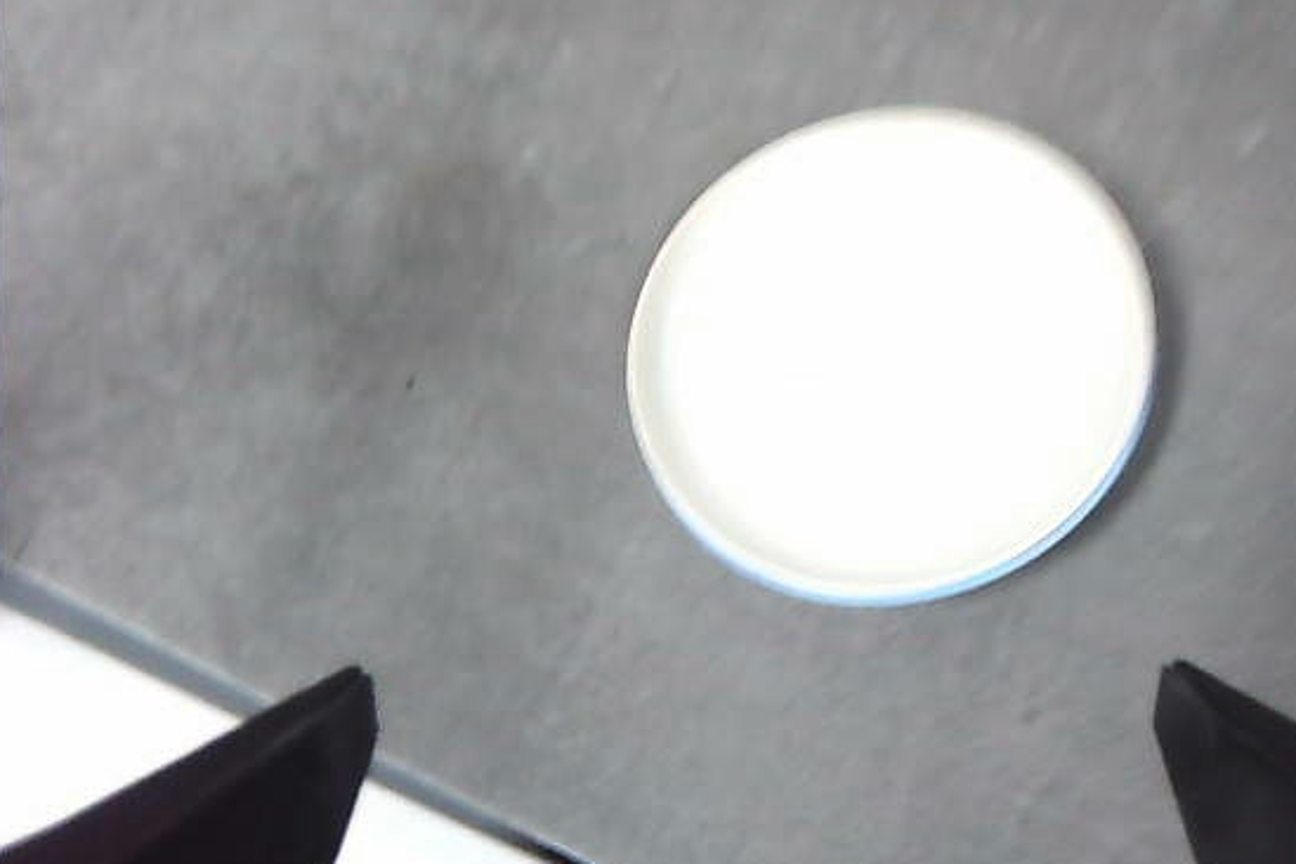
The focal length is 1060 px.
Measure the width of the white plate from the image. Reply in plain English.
It's about 20.8 cm across.

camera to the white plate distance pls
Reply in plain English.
The depth is 44.0 cm.

